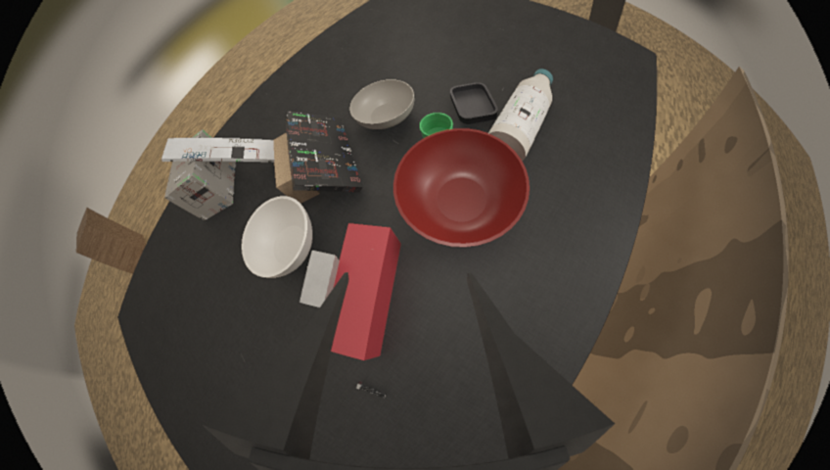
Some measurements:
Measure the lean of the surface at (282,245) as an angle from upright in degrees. About 89 degrees
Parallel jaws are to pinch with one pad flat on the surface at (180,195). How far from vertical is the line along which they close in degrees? About 90 degrees
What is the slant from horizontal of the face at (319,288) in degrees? About 14 degrees
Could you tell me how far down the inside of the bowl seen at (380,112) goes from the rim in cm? About 3.1 centimeters
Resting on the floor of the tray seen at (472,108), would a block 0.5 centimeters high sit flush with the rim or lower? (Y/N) Y
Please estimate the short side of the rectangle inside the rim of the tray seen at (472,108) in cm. About 5.2 centimeters
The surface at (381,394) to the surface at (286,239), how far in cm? About 23.2 centimeters
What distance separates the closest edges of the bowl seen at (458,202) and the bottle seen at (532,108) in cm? About 0.6 centimeters
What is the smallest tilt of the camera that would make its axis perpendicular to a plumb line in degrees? About 68 degrees
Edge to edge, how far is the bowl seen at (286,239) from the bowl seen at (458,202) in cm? About 10.6 centimeters
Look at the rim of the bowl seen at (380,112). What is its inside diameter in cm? About 9.5 centimeters
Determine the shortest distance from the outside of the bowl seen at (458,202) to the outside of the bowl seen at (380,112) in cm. About 6.9 centimeters
